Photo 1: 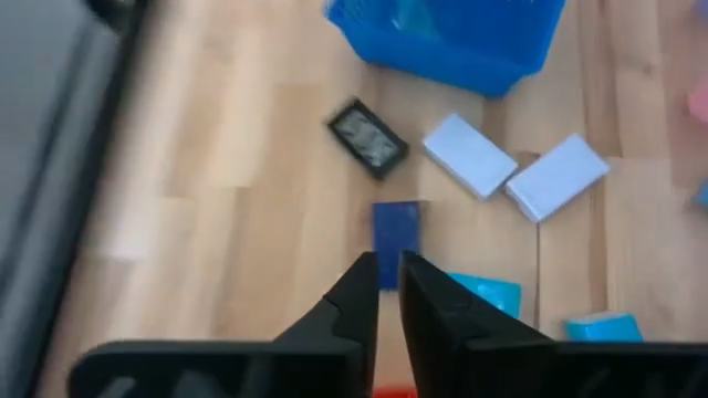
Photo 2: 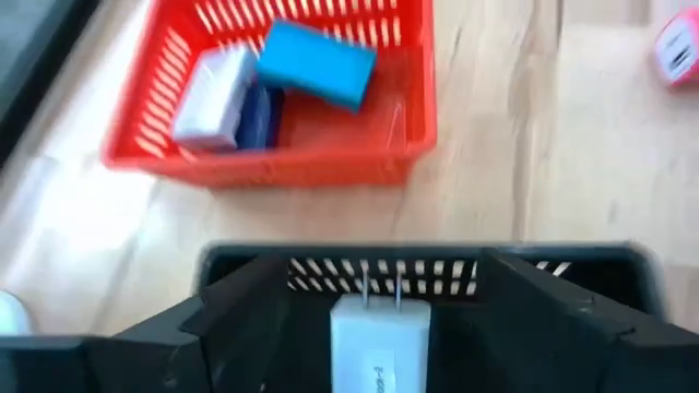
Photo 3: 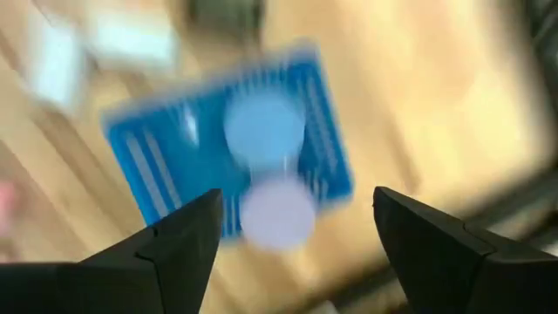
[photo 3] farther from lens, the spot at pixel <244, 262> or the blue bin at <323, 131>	the spot at pixel <244, 262>
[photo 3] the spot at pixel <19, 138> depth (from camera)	242 millimetres
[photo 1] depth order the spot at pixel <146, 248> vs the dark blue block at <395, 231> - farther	the spot at pixel <146, 248>
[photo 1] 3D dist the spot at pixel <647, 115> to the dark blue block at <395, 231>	205 millimetres
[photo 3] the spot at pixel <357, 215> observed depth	283 millimetres
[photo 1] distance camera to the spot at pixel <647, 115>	260 millimetres
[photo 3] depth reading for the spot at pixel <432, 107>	272 millimetres
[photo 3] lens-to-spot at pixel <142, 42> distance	227 millimetres
